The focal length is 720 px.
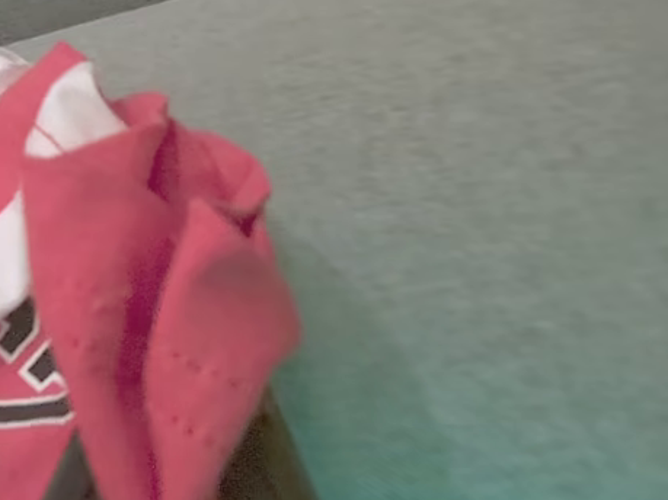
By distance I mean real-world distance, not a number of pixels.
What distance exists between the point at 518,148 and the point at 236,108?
55mm

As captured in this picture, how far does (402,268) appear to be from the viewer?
12.7 cm

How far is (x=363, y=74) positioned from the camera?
15.4 centimetres

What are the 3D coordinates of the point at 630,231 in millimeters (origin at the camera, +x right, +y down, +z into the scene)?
(47, -3, 131)

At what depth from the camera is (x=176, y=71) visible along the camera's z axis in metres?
0.158

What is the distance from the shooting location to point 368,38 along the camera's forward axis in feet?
0.528

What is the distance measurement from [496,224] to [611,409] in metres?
0.035

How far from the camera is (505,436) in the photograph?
111 millimetres

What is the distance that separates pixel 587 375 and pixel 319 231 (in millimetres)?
47

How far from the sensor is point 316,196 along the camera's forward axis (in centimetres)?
13.6

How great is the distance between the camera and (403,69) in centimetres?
15.5

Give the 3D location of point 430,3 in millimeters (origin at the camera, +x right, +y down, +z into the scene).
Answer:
(20, -54, 167)

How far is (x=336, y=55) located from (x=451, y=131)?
3.2cm

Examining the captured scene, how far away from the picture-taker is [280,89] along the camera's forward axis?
0.153 m

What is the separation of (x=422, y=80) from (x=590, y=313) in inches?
2.26

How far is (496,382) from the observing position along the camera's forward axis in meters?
0.116

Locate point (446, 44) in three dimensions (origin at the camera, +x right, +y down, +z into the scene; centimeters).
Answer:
(2.2, -4.3, 15.8)
